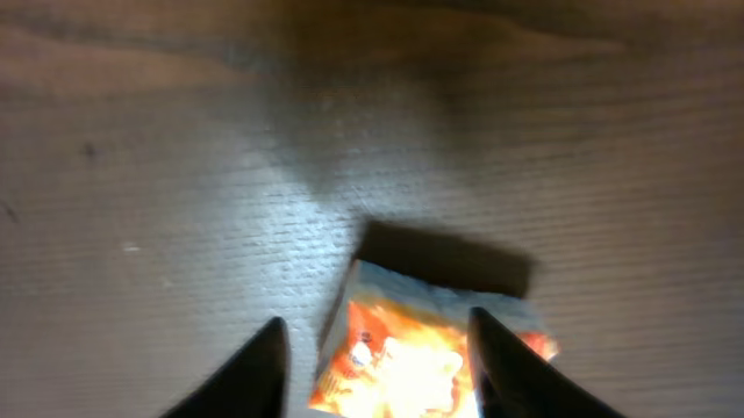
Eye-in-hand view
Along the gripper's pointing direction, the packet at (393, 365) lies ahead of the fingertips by 1.8 cm.
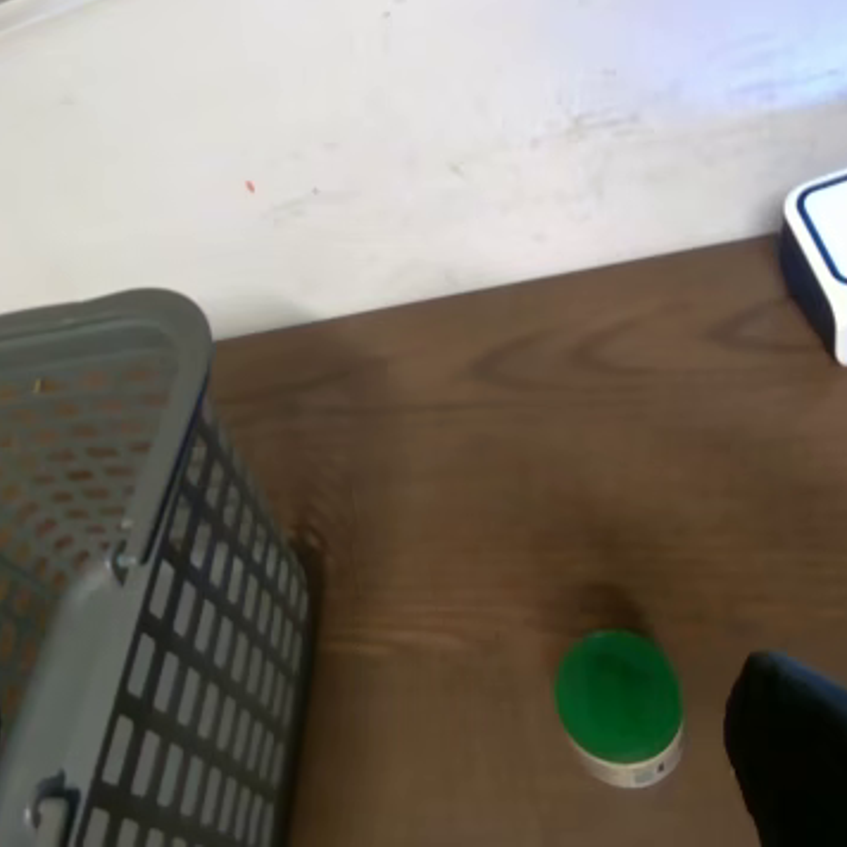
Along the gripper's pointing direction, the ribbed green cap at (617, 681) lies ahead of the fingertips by 24.0 cm.
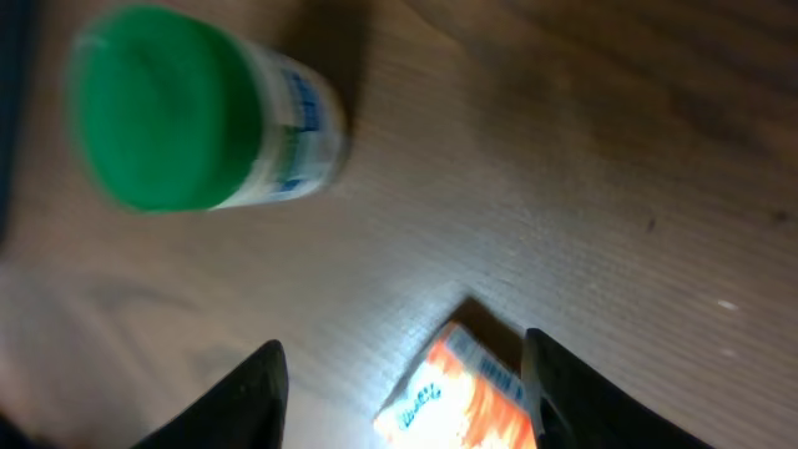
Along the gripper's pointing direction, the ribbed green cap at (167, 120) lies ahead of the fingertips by 5.1 cm.
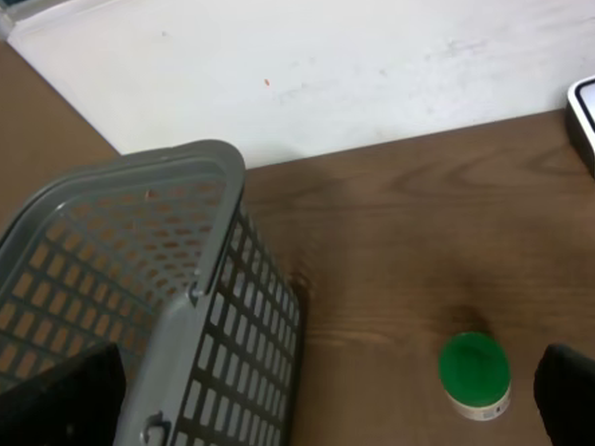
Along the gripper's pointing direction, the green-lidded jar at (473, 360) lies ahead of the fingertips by 24.0 cm.
